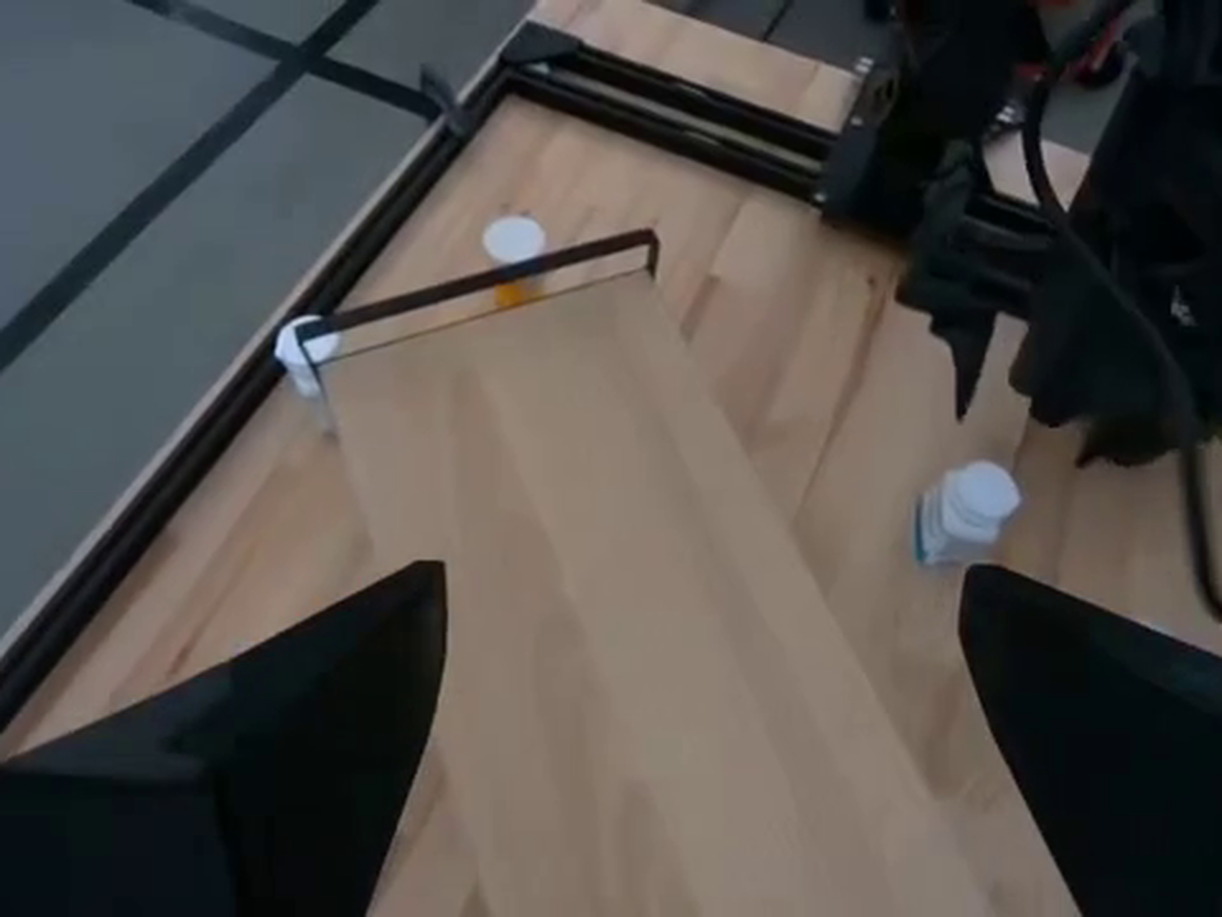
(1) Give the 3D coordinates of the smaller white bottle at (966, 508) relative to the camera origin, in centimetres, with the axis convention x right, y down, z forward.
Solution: (20.5, 2.7, 53.0)
